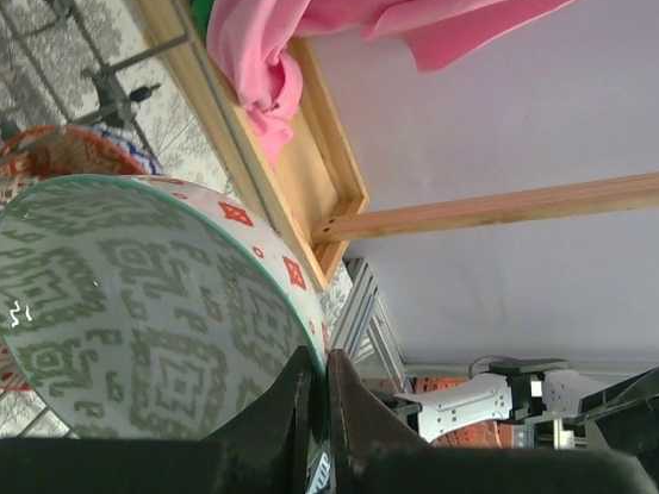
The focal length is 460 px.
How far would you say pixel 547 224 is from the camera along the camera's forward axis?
716mm

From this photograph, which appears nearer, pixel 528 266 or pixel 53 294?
pixel 53 294

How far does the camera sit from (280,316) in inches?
5.83

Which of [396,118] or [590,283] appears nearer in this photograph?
[396,118]

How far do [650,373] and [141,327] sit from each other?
1.582 ft

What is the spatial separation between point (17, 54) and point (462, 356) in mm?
894

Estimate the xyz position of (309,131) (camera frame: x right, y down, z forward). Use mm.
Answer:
(-32, -178, 722)

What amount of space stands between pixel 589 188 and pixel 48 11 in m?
0.58

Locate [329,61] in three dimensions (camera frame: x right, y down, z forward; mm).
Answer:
(0, -265, 669)

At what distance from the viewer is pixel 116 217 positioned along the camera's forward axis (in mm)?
152

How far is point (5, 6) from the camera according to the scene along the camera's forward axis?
0.35 meters

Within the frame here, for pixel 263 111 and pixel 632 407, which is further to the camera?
pixel 263 111

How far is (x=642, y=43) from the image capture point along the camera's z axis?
0.52 metres

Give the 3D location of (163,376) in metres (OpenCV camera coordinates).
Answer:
(-0.064, 0.050, 0.174)

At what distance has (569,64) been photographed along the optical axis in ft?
1.84

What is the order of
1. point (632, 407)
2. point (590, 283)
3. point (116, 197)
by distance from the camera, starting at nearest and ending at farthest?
point (116, 197), point (632, 407), point (590, 283)

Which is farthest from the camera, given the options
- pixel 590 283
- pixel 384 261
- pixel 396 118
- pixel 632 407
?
pixel 384 261

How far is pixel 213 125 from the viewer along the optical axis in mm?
523

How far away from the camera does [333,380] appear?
9.1 cm

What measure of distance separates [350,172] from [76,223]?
62.0 cm

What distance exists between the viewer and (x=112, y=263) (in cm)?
16.6

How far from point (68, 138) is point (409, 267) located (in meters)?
0.68

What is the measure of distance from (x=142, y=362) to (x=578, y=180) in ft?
2.12
